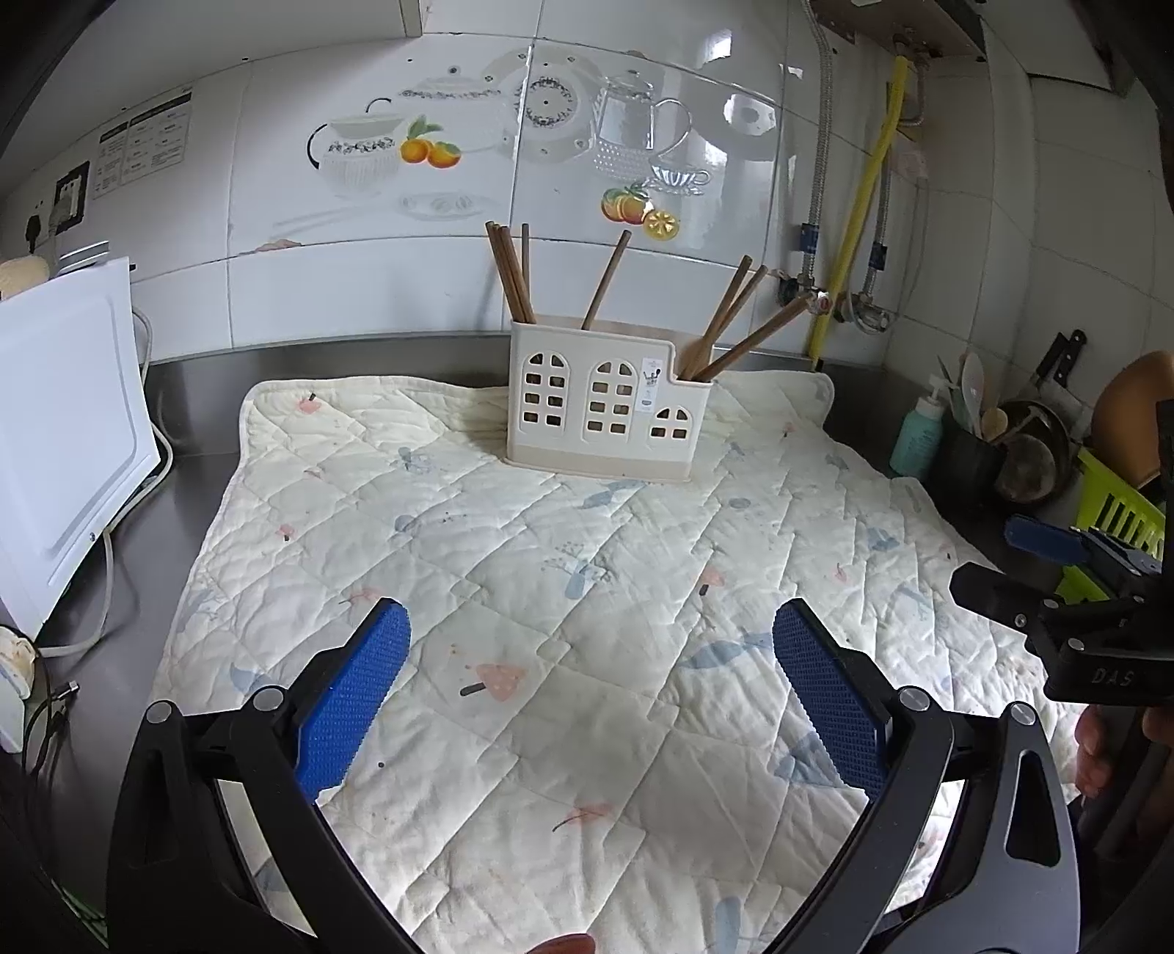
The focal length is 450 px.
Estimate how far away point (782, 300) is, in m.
0.56
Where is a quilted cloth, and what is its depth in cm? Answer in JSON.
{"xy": [593, 746], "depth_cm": 20.1}
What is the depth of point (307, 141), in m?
0.30
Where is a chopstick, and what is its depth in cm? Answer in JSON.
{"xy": [797, 306], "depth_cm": 33.6}
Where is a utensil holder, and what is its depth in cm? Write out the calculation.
Location: (601, 402)
Opposite edges: (510, 390), (704, 409)
Size in the image = √((704 − 510)² + (409 − 390)²) = 195 px
Physical size ≈ 18.6 cm
Distance from the camera = focal length × physical size / size in the image = 450 × 18.6 / 195 = 42.9 cm
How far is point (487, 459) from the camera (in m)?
0.46
